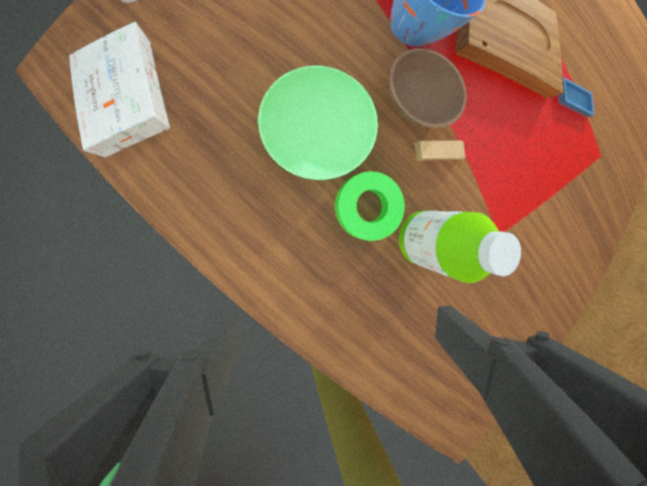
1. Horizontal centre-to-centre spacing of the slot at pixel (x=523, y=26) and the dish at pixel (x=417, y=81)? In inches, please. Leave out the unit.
7
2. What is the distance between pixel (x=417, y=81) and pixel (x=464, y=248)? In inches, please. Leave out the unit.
8
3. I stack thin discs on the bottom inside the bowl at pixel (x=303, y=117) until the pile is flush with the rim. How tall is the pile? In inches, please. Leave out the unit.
1
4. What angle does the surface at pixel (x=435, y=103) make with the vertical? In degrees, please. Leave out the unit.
89
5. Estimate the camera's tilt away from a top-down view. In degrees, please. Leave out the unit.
10
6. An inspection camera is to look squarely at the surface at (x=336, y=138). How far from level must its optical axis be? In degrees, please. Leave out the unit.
90
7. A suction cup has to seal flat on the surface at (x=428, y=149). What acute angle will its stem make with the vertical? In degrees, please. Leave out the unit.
0
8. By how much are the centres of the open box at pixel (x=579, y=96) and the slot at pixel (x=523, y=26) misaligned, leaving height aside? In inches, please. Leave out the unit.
5
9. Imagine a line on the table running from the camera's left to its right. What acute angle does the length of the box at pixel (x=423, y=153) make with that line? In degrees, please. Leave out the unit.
5
